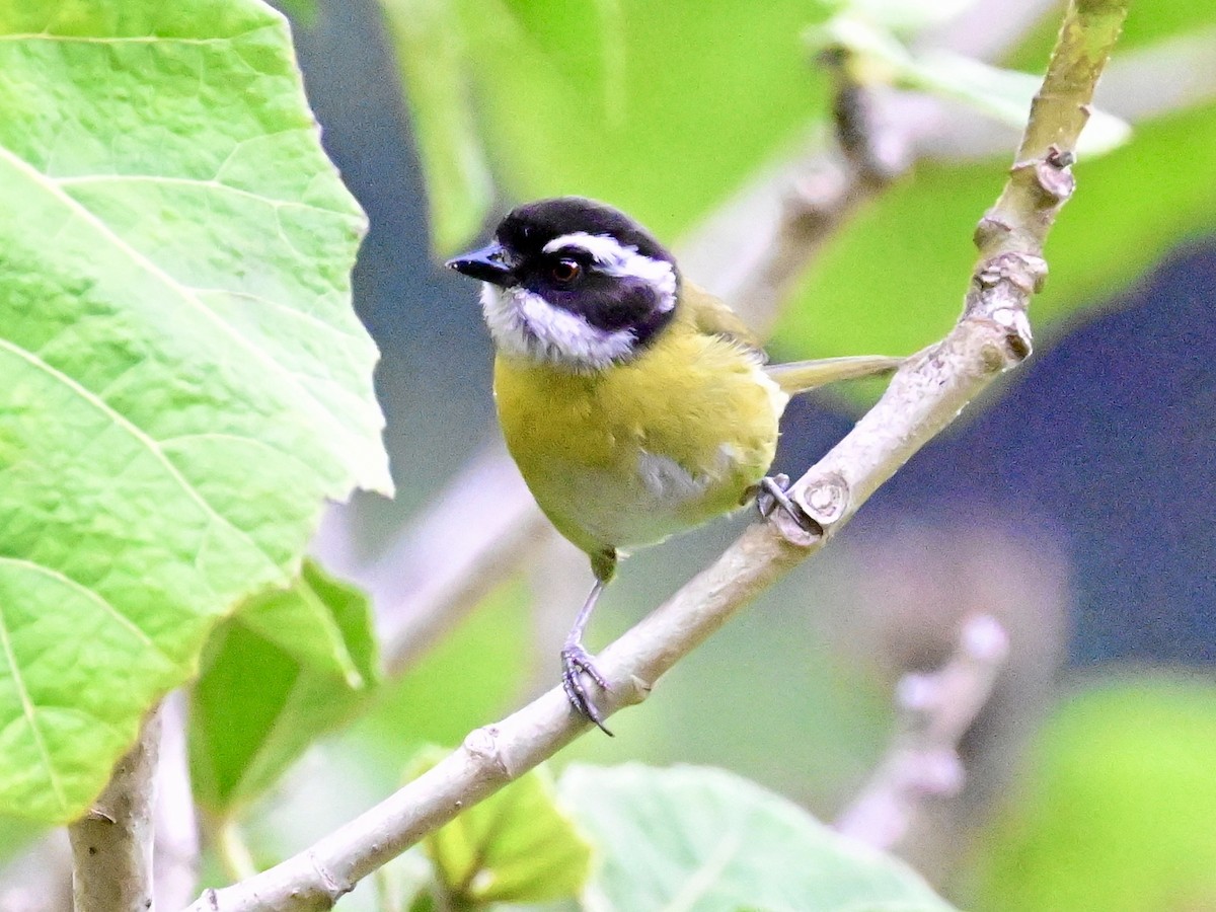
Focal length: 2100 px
Operator: what depth is the sooty-capped chlorospingus at
(Unit: centimetres) Roughly is fine. Format: JSON
Robot: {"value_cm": 41}
Operator: I need the actual distance from the thin twig at column 928, row 738 to the sooty-capped chlorospingus at column 626, row 387, not the on-screen one. (Unit: centimetres) Roughly is fine. Format: JSON
Robot: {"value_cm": 10}
Operator: farther from camera: the green leaf at column 278, row 685 or the thin twig at column 928, row 738? Format: JSON
Robot: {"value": "thin twig"}
Operator: The surface at column 230, row 66 vs the surface at column 1005, row 722, which is nearer the lens? Format: JSON
Robot: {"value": "surface at column 230, row 66"}
Operator: What is the distance between the camera and the surface at column 154, row 99 in centimetres? Roughly is fine. Format: JSON
Robot: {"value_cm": 28}
Operator: What distance is the surface at column 692, row 458 from the camera at in centimetres? Roughly is fine. Format: JSON
Robot: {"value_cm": 41}
Operator: The surface at column 230, row 66 and the green leaf at column 278, row 685: distance in centimetres? Roughly is fine. Format: JSON
Robot: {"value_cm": 11}
